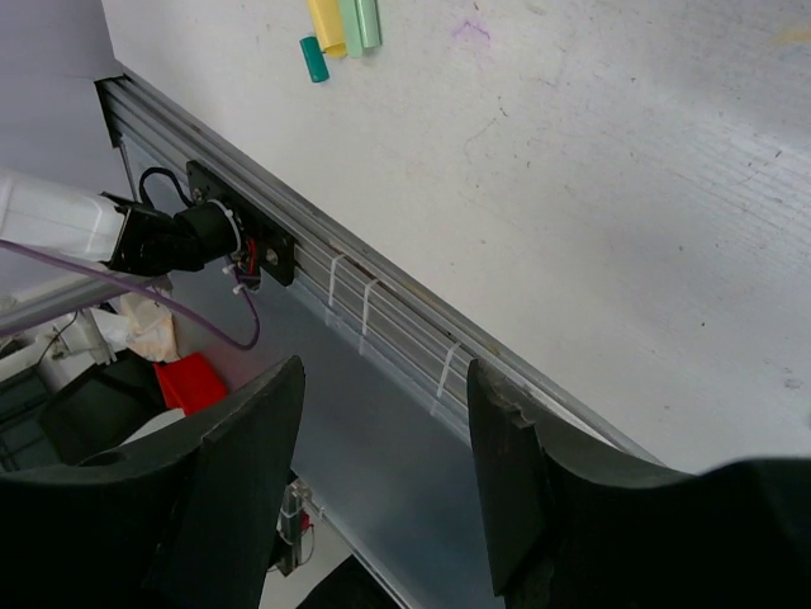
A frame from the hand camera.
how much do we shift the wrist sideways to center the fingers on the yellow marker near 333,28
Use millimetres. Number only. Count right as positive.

-43

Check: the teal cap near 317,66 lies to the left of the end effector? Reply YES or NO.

YES

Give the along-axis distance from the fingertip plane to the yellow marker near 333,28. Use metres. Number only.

0.272

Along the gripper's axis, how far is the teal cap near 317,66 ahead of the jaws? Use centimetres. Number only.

29.0

